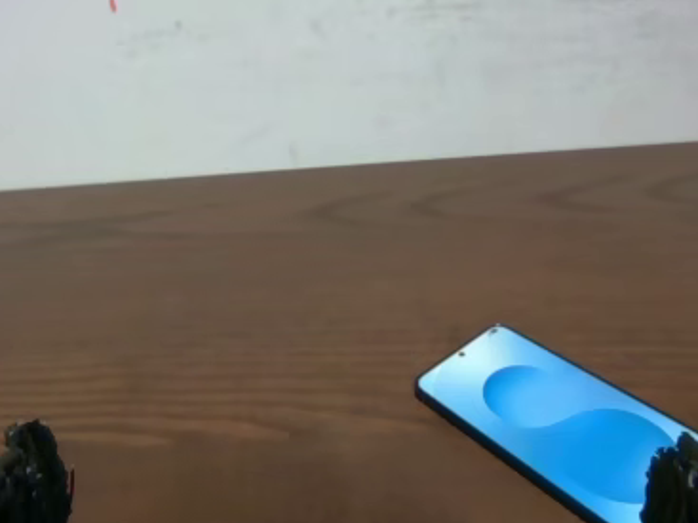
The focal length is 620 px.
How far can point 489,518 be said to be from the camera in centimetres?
26.8

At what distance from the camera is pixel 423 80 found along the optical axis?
57.7cm

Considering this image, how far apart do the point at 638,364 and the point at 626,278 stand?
0.088 meters

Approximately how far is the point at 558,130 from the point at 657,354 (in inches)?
12.31

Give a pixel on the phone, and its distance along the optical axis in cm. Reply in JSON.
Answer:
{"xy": [581, 436], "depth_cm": 29.6}

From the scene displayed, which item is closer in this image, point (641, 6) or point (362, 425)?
point (362, 425)

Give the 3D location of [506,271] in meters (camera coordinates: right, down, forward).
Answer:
(0.110, 0.007, 0.432)

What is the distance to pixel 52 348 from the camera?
39.4 cm

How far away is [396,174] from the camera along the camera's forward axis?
0.585 meters

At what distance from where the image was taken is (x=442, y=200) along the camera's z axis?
20.92 inches

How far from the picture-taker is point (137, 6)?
53.8 cm

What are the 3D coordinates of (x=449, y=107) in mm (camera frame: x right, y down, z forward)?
(96, -147, 590)

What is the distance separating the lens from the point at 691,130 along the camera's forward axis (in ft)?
1.971

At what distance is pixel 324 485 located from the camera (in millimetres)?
289

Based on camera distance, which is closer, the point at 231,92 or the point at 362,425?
the point at 362,425

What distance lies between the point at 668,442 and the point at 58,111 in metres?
0.566

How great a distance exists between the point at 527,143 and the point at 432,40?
5.50 inches
